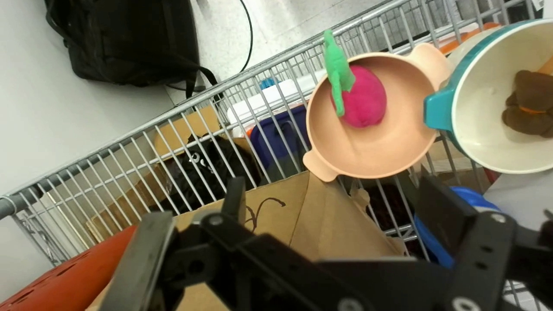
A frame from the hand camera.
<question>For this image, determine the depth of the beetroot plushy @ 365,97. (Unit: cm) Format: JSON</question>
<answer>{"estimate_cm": 27.8}</answer>
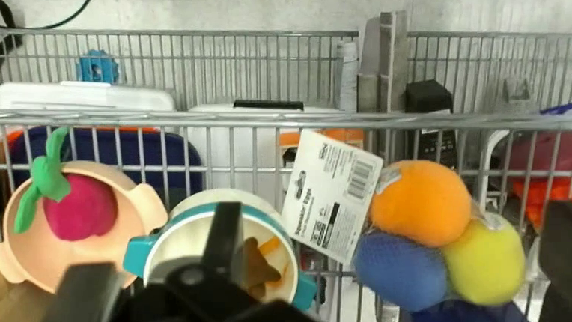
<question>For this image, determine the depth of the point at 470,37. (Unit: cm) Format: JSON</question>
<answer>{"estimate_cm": 102.1}</answer>
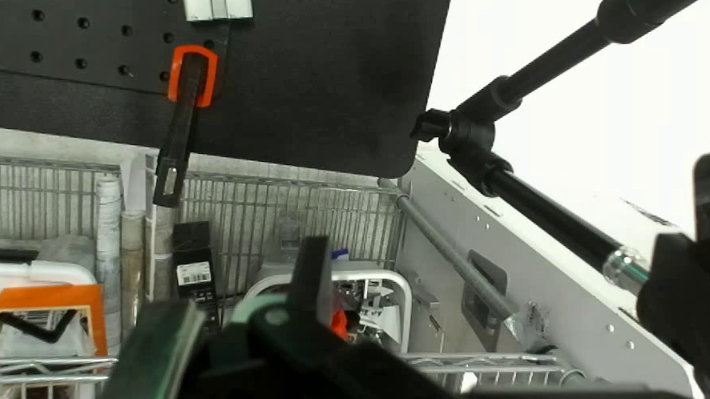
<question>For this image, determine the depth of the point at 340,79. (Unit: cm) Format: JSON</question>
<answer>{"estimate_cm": 42.4}</answer>
